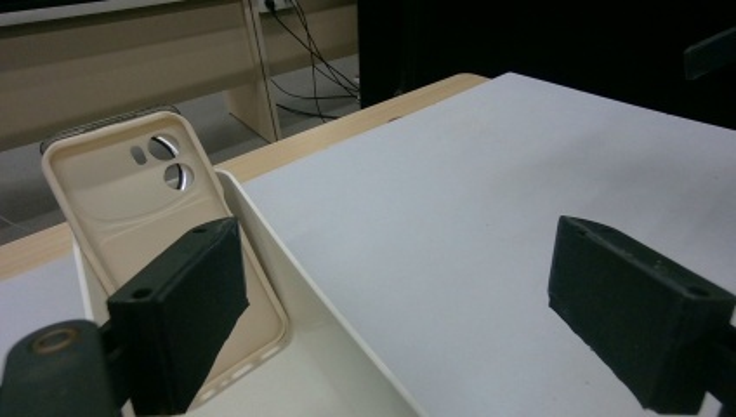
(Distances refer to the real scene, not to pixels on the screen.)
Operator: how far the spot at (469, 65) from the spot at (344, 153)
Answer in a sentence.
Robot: Measured point to point, the spot at (469, 65) and the spot at (344, 153) are 110.9 centimeters apart.
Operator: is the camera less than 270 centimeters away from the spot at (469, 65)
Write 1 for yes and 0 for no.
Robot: 1
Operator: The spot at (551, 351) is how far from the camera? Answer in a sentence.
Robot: The spot at (551, 351) sits 24.9 centimeters from the camera.
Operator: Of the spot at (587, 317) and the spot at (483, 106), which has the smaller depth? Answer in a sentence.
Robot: Of the two, the spot at (587, 317) and the spot at (483, 106), the one nearest the camera is the spot at (587, 317).
